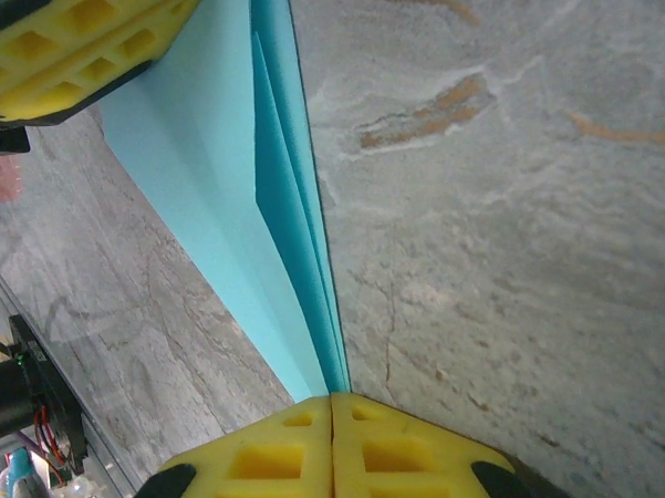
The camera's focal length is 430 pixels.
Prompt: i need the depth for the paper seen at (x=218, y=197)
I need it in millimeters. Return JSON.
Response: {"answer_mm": 114}

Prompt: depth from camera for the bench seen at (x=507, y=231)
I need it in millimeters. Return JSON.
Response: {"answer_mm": 61}

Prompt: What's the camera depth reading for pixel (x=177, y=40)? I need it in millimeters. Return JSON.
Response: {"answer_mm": 107}

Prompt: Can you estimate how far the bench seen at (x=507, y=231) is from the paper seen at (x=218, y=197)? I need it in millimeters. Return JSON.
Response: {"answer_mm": 77}

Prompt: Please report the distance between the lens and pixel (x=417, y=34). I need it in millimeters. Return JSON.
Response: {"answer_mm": 64}

